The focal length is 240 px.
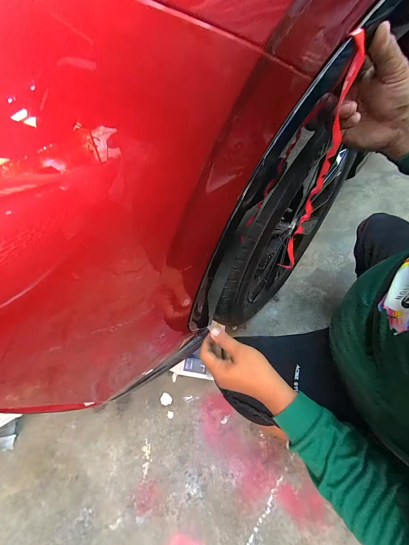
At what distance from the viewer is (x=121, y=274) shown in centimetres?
43.8

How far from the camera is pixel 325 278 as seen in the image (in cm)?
102.2

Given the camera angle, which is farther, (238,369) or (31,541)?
(31,541)

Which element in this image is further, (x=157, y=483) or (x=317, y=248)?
(x=317, y=248)

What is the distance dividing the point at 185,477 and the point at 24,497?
47.1 centimetres

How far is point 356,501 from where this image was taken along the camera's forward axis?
0.280 metres

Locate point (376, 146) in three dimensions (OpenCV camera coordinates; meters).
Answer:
(0.246, -0.181, 0.339)

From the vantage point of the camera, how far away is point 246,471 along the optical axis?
0.688 metres

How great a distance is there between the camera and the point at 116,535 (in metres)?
0.627

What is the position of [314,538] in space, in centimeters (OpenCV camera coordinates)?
(28.4, 68.7, 61.1)

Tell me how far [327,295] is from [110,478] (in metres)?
0.971

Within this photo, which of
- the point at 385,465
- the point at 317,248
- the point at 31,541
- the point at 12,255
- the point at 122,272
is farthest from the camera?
the point at 317,248

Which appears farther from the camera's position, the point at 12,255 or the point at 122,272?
the point at 122,272

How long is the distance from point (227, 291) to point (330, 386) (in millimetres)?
296

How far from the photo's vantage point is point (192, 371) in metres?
0.837

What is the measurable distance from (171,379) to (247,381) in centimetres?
54.3

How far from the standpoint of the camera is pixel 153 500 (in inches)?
26.20

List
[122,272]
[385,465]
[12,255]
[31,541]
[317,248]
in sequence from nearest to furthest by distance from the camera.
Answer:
[385,465]
[12,255]
[122,272]
[31,541]
[317,248]

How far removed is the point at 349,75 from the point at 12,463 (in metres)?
1.192

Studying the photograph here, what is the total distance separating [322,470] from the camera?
307mm

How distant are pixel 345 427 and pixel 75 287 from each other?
464 mm

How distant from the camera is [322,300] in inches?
37.68

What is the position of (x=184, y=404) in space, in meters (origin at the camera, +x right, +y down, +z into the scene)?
(-0.067, 0.442, 0.791)
